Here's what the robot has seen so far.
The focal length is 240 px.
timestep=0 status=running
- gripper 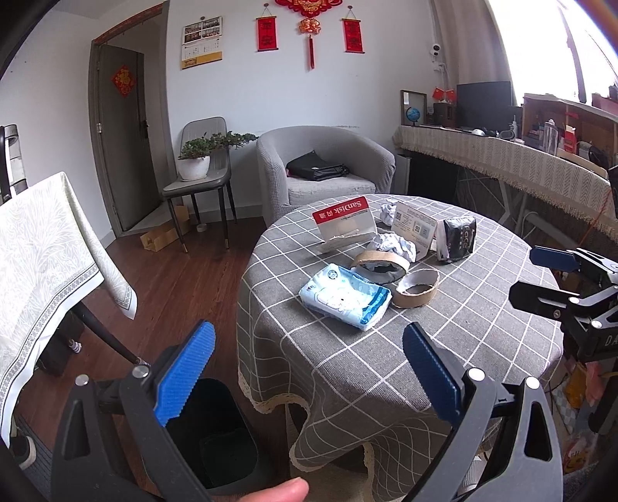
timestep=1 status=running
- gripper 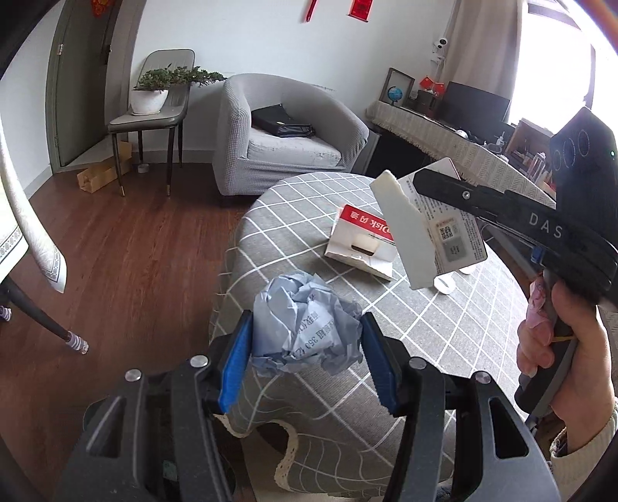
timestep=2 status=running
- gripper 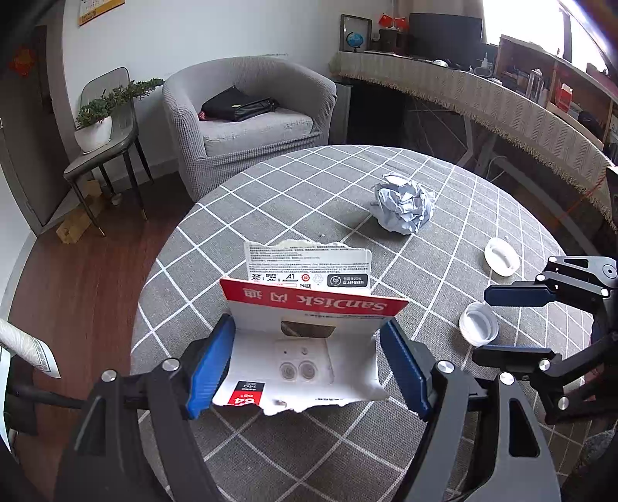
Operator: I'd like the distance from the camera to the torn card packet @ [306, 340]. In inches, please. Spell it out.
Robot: Five inches
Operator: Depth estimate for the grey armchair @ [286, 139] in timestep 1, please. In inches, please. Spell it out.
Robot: Forty-one inches
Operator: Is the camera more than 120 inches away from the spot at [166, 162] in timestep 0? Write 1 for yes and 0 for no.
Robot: 0
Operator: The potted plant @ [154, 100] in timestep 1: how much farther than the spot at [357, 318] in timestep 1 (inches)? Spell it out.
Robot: Twenty-eight inches
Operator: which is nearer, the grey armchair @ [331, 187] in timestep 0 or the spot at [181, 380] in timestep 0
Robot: The spot at [181, 380] in timestep 0
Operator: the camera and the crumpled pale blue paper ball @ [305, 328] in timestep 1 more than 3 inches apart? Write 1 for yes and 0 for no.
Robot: 1
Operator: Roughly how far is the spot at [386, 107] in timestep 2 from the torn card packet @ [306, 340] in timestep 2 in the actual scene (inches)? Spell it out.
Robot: Sixty-three inches
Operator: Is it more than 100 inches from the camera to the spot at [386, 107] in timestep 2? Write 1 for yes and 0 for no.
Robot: 0
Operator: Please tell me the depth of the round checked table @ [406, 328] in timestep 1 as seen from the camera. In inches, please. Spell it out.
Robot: Eight inches
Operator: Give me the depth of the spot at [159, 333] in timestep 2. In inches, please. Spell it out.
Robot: Five inches
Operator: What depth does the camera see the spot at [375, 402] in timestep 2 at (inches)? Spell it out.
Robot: Four inches
